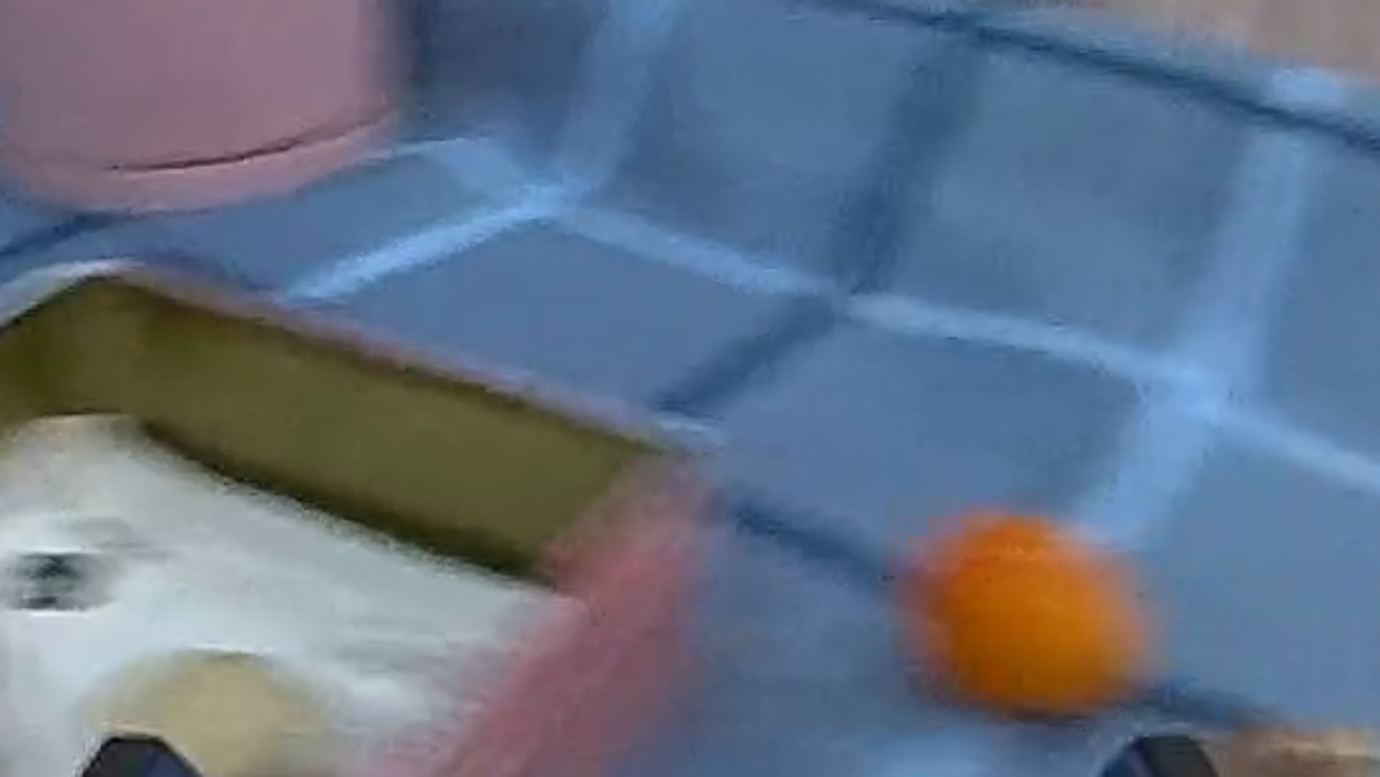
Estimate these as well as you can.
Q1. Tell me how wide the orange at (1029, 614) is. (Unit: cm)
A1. ~4.3 centimeters.

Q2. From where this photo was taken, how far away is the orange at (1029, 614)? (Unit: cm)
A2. ~25.7 centimeters.

